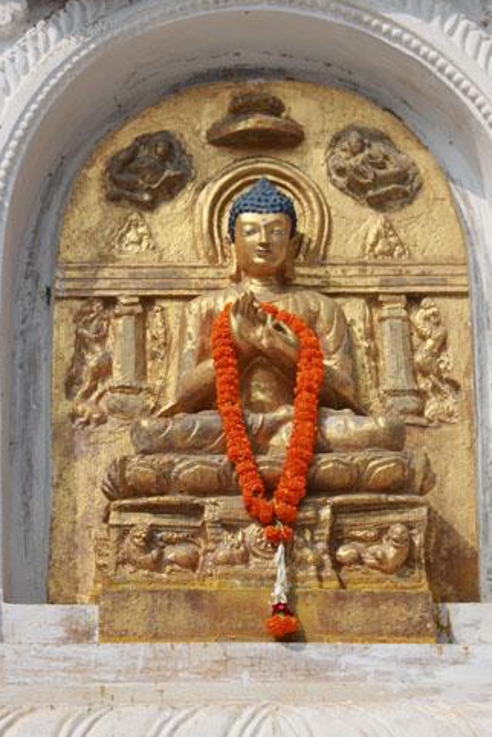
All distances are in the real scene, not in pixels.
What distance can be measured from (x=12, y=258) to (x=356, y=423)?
5.03 ft

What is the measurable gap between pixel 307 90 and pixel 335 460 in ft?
5.91

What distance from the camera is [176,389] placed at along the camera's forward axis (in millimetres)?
8518

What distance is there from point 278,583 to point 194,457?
62cm

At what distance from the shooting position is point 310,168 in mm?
9024

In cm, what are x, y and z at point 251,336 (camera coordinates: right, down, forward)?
(2, -12, 839)

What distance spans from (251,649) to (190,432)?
0.88 metres

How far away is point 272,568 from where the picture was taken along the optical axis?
799 cm

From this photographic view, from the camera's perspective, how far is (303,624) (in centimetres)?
791

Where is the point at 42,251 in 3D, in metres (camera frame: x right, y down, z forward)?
(-0.81, -0.47, 8.79)

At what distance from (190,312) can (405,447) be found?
3.30 feet

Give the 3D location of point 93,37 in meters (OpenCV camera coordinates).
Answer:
(-0.59, -1.30, 8.62)

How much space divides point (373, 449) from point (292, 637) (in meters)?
0.79

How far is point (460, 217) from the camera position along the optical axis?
8865 mm

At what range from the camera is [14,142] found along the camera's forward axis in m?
8.46

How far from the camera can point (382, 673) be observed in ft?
25.5

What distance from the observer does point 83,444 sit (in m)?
8.55

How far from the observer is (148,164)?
8943 mm
